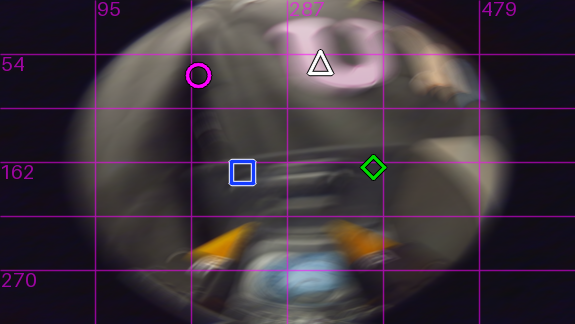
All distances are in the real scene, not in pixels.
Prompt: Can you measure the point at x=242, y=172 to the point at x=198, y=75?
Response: Approx. 35.3 cm.

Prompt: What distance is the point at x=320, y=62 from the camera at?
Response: Approx. 26.2 cm.

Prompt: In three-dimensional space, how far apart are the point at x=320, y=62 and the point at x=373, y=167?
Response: Approx. 30.1 cm.

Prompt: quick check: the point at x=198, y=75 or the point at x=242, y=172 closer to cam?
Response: The point at x=242, y=172.

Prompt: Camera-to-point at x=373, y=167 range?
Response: Approx. 19.4 cm.

